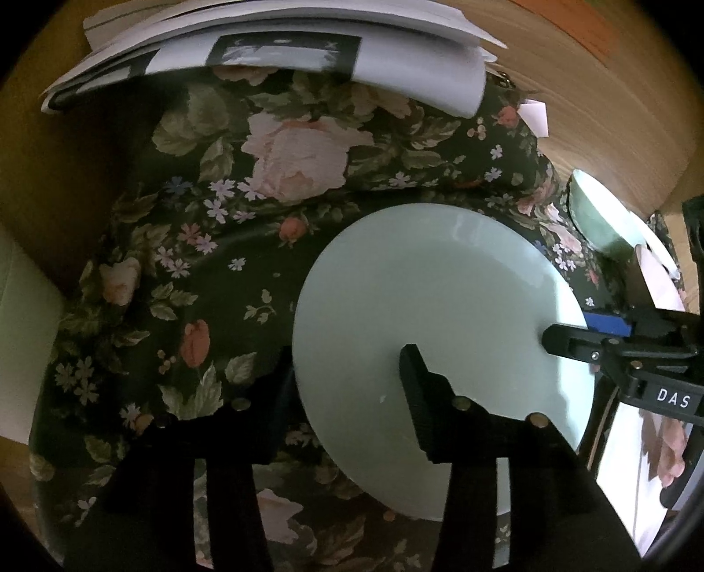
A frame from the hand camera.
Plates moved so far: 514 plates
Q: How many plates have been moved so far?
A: 514 plates
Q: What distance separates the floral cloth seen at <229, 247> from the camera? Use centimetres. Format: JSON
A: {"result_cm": 14.9}
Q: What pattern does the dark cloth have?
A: Flowers and leaves
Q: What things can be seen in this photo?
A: A pale round plate, a dark flowered cloth, some papers, a few bowls or dishes, and black grippers.
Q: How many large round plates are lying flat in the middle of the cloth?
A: Just one
